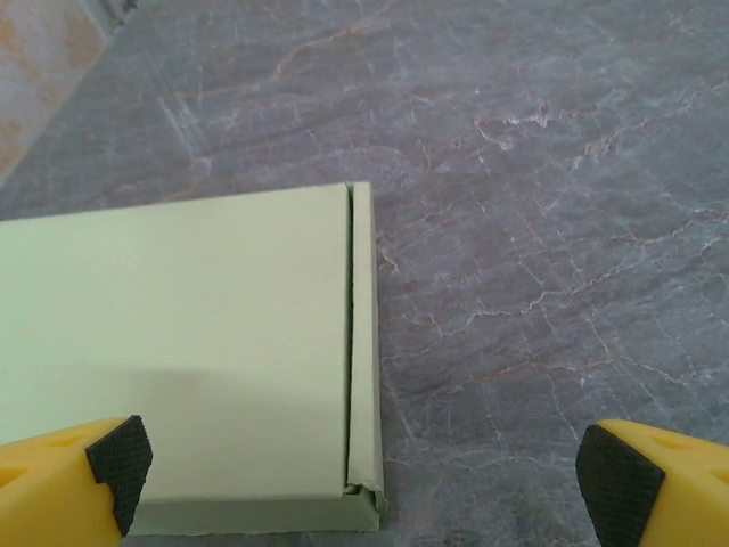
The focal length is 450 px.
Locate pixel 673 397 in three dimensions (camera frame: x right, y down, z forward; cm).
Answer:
(10.0, 3.9, 14.2)

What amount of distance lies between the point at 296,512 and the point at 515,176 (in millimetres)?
164

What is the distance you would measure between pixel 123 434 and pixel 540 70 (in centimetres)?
26.0

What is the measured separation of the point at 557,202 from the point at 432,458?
12.0 cm

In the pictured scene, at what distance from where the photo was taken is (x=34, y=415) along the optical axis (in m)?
0.12

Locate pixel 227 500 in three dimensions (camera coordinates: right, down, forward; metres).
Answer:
(-0.031, 0.054, 0.106)

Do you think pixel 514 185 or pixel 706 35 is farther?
pixel 706 35

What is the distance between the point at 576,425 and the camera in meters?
0.14

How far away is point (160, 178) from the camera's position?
0.784 feet

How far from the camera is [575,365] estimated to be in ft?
0.50

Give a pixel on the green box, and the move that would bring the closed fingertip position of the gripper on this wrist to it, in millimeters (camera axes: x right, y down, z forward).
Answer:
(183, 365), offset (-51, -9, 32)

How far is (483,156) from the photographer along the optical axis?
0.21 metres

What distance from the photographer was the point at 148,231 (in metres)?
0.16

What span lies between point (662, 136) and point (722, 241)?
0.203 ft

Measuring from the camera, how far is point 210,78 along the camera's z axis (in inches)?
11.41

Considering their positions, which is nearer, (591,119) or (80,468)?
(80,468)

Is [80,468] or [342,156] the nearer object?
[80,468]

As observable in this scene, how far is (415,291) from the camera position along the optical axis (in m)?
0.18
